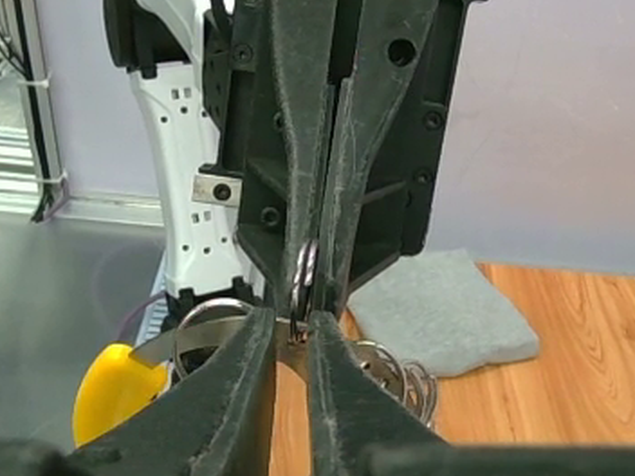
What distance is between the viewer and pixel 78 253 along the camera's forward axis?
2.851ft

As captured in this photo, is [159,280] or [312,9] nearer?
[312,9]

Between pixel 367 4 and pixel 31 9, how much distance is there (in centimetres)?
69.5

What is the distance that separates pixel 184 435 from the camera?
8.1 centimetres

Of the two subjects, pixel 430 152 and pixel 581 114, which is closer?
pixel 430 152

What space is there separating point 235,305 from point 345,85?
43.0cm

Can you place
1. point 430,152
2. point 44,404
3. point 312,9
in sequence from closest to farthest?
point 312,9, point 430,152, point 44,404

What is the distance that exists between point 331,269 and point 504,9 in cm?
70.0

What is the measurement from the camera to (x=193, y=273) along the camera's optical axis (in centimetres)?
59.7

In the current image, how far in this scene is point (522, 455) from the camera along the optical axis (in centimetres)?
3.3

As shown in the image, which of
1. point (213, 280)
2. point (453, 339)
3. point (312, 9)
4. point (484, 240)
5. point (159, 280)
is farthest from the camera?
point (484, 240)

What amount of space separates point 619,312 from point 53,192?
0.741 metres

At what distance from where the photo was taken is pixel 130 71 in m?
0.572

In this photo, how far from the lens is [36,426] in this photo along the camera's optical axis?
0.668 meters

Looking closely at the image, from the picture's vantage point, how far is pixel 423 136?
215 millimetres

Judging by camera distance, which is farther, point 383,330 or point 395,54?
point 383,330

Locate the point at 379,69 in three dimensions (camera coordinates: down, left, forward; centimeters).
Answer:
(-4.5, -1.7, 18.8)

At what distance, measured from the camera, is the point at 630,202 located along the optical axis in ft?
3.047

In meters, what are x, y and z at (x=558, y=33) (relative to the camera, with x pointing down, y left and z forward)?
(-0.233, -0.274, 0.792)

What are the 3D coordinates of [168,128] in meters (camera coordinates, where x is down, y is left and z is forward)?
(-0.089, 0.121, 0.571)

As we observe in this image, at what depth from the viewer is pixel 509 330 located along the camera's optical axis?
0.795m

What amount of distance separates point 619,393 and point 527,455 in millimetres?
820

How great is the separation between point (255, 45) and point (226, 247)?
401 mm
